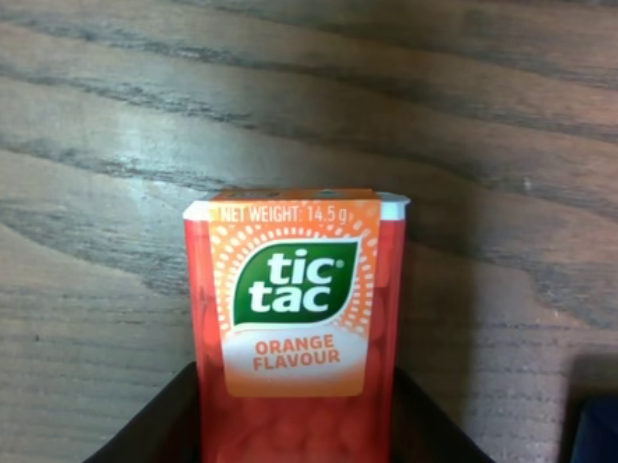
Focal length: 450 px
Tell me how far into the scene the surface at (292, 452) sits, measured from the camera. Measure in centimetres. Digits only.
8.0

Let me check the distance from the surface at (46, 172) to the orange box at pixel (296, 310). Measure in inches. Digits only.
2.3

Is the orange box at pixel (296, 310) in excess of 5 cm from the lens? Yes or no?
yes

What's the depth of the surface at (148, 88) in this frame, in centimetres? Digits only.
8.8

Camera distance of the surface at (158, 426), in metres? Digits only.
0.071

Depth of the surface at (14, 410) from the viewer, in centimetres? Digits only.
9.9

